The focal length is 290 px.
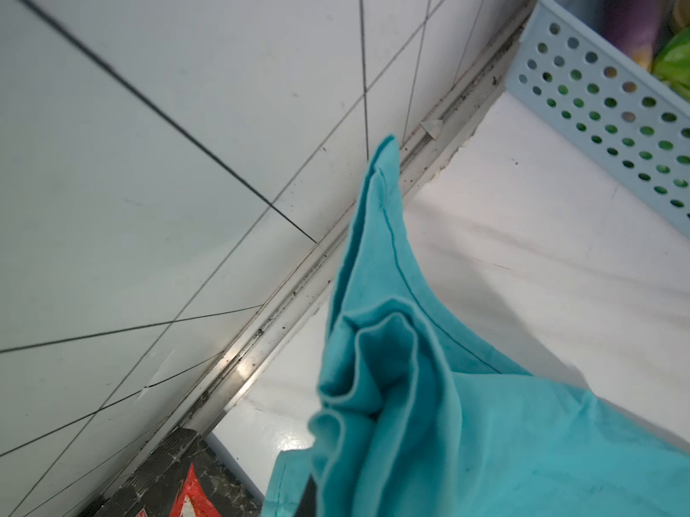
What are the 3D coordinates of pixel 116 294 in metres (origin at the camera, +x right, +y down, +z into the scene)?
(-0.092, 0.013, 0.120)

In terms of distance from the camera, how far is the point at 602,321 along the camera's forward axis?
23.0cm

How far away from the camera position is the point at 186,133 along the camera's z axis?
0.315 feet

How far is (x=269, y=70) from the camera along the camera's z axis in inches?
4.16

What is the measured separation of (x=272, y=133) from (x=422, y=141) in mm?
219

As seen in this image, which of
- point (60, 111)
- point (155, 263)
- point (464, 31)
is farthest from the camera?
point (464, 31)

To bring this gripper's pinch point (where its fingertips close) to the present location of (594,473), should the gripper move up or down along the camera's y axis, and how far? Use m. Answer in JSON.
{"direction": "down", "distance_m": 0.099}

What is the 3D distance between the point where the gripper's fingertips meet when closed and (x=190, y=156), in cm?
10.2

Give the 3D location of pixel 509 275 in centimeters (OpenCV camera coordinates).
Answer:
(13.8, 1.3, 24.0)

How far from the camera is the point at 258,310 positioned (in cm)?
30.4

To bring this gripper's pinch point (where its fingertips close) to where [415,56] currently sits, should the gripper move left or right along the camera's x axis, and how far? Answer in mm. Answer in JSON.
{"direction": "right", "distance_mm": 43}

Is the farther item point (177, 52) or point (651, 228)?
point (651, 228)

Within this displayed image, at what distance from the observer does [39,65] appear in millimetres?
60

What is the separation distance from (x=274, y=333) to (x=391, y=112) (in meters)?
0.220

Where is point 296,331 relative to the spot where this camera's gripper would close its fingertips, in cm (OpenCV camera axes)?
(-4.6, 1.1, 16.7)

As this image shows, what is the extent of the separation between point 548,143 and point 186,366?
1.173 feet

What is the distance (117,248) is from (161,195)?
23 mm

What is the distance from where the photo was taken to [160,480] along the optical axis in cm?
24.6

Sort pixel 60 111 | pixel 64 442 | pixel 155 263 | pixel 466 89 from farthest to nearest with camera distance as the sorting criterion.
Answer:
pixel 466 89
pixel 64 442
pixel 155 263
pixel 60 111

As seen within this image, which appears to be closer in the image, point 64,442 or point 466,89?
point 64,442

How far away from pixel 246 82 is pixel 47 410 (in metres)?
0.161

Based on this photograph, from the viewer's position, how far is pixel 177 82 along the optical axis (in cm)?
8.3

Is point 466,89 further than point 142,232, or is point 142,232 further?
point 466,89

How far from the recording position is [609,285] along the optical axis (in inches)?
9.13

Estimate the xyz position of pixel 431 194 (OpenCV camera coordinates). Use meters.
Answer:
(0.077, -0.053, 0.253)

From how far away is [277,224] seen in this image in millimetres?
197

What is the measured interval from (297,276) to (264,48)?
0.730 feet
